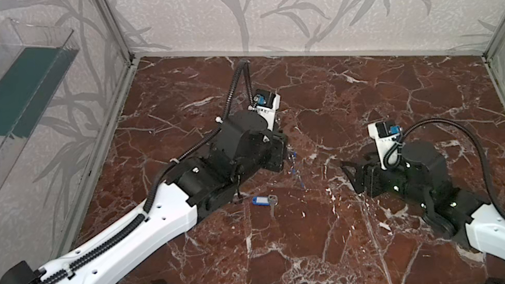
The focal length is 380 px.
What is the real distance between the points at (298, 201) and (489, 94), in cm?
67.7
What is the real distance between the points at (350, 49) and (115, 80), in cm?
77.4
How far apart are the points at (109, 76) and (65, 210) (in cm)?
41.8
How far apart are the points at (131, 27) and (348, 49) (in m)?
0.70
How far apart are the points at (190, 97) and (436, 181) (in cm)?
75.0
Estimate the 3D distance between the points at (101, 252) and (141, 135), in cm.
64.4
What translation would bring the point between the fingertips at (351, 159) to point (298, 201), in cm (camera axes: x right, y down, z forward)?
-11.5, 11.9, 9.4
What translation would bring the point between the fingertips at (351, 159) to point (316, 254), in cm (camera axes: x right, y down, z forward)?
-7.7, 21.4, 1.4
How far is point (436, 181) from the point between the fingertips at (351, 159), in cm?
22.9
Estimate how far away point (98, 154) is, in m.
1.05
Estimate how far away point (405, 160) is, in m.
0.65
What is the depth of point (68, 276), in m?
0.42
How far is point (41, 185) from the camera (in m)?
0.87
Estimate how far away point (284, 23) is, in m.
1.20
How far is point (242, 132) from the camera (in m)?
0.56
